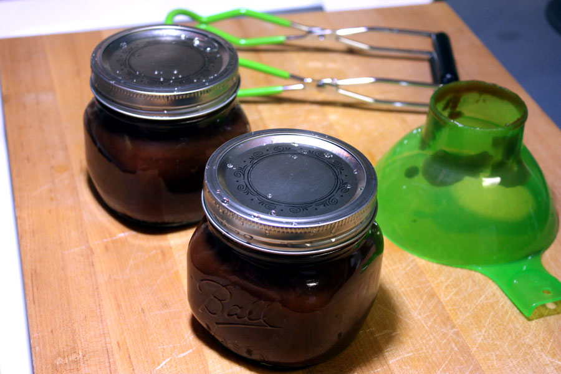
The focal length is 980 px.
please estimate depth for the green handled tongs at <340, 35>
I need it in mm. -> 793
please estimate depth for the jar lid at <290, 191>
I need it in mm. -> 501
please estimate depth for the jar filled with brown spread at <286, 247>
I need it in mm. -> 482
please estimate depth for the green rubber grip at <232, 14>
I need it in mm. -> 775
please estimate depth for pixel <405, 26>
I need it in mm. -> 819
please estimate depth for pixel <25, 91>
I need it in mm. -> 712
